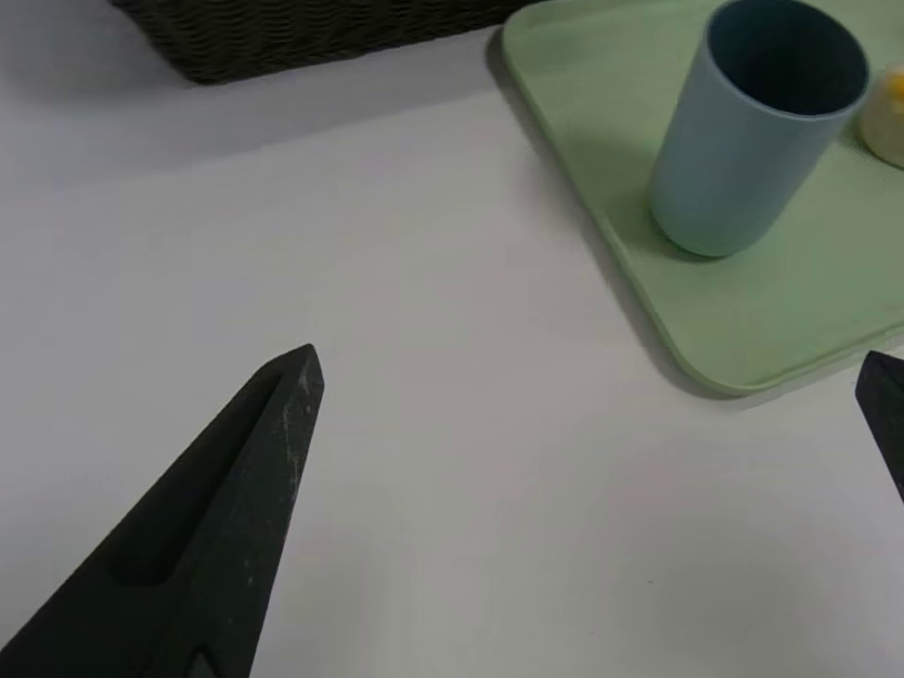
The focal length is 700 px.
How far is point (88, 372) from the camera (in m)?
0.301
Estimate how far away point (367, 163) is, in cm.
36.4
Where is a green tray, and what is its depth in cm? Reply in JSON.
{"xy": [892, 247], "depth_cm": 38.1}
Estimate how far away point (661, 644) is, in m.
0.282
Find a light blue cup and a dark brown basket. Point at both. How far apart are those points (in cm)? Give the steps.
Light blue cup: pixel (777, 82), depth ≈ 32.6 cm
Dark brown basket: pixel (222, 39), depth ≈ 34.2 cm
Difference across the image ≈ 27.0 cm
Depth difference = 34.2 − 32.6 = 1.6 cm
Straight-line distance = √(difference across the image² + depth difference²) = √(27.0² + 1.6²) = 27.0 cm
